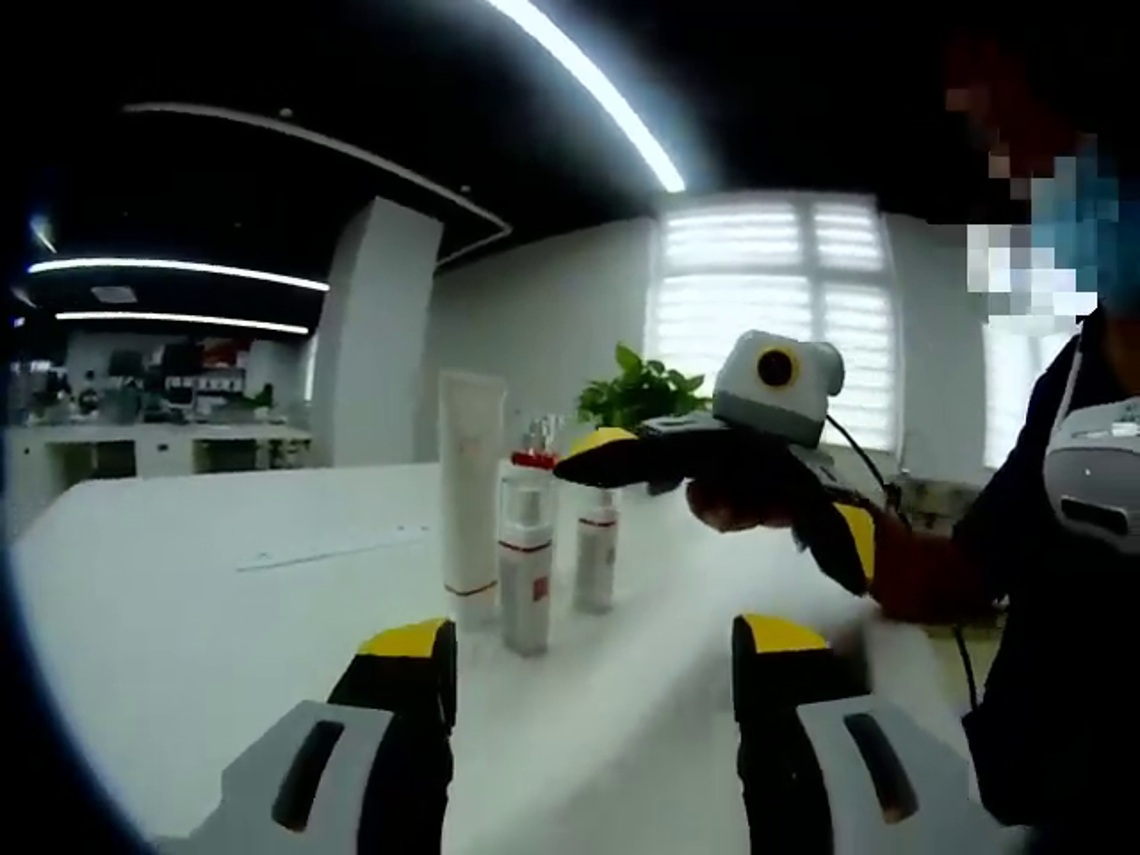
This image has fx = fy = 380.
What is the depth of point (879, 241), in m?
1.703
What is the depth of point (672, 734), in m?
0.160
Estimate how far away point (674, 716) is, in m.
0.176
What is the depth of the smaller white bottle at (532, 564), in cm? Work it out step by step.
Real span: about 3.3 cm
Edges: (499, 564), (551, 564)
Span in the image = 551 - 499 = 52 px
Depth = focal length * real span / span in the image = 380 * 3.3 / 52 = 24.1 cm
